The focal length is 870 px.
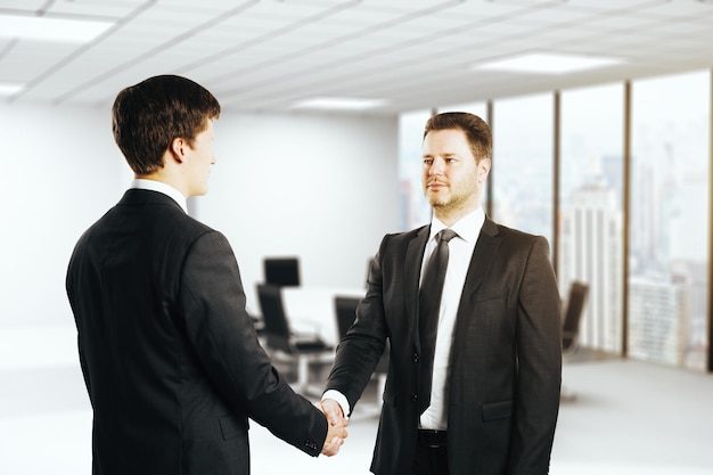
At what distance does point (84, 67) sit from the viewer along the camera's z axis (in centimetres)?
796

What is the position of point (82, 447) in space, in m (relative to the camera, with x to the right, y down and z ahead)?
(-1.79, 1.37, 5.68)

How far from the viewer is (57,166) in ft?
36.7

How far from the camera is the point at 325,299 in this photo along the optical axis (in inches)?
348

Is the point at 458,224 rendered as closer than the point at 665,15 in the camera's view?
Yes

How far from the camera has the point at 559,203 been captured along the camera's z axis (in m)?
10.1

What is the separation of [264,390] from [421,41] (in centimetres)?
513

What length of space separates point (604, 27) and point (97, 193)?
293 inches

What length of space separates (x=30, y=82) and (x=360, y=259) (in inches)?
221

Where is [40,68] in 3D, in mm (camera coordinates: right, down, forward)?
(-2933, -1564, 8078)

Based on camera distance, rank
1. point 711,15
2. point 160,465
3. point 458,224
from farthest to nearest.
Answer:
point 711,15 > point 458,224 > point 160,465

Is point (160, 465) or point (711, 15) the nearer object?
point (160, 465)

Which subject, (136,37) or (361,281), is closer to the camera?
(136,37)

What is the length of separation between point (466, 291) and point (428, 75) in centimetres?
663

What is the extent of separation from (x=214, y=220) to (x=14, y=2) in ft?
22.6

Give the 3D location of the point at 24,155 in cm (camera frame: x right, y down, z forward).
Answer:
(-419, -104, 1099)

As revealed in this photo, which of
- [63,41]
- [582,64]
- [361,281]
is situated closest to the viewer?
[63,41]

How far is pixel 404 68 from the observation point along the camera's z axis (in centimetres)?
808

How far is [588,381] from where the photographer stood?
309 inches

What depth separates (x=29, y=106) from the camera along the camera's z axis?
11.0 m

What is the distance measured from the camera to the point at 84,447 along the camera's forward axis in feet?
18.6

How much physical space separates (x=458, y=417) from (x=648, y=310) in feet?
23.9

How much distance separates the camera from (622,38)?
253 inches
